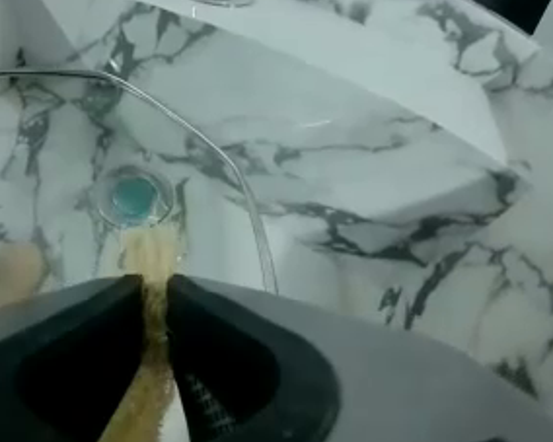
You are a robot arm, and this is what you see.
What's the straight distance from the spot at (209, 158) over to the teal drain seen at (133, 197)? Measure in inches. ~2.5 inches
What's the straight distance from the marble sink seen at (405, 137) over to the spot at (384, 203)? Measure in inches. ~1.7 inches
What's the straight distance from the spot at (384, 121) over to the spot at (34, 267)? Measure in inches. ~8.2 inches
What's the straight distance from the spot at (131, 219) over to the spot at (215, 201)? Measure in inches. ~2.5 inches
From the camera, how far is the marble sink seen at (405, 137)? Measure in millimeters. ~139 millimeters
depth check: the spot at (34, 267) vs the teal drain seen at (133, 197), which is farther The teal drain seen at (133, 197)
